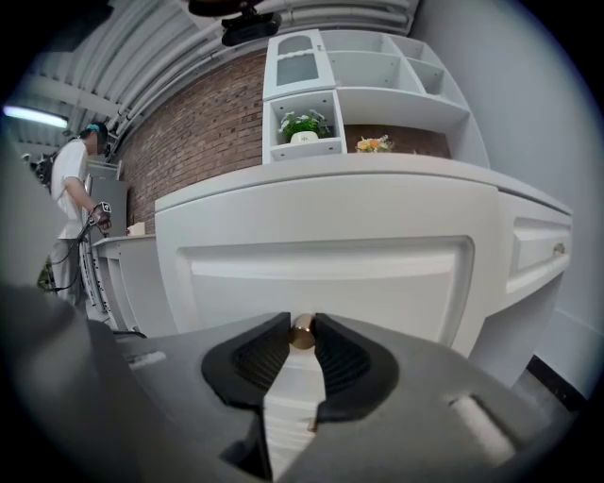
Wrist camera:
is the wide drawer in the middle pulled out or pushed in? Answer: the wide middle drawer is pushed in, so it's shut.
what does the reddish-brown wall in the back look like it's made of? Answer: brick
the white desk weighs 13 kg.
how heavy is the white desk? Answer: the white desk weighs 13 kg.
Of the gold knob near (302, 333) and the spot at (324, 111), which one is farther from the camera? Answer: the spot at (324, 111)
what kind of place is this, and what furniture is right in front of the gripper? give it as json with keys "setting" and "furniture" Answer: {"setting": "indoor room", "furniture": "white desk with drawers and shelves above"}
